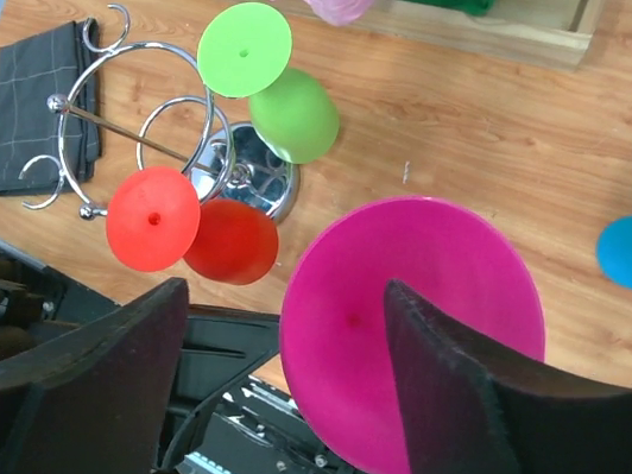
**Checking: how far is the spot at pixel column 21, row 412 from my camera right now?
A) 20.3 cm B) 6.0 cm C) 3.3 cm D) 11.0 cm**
B

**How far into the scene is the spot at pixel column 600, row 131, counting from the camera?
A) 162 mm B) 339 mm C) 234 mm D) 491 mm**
D

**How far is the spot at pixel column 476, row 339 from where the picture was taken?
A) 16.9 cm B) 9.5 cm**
B

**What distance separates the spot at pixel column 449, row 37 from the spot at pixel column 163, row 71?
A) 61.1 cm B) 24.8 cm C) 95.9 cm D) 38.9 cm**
D

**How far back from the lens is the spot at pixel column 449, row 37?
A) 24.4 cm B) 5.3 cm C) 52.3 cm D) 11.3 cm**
C

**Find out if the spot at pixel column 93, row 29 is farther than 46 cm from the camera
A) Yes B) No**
A

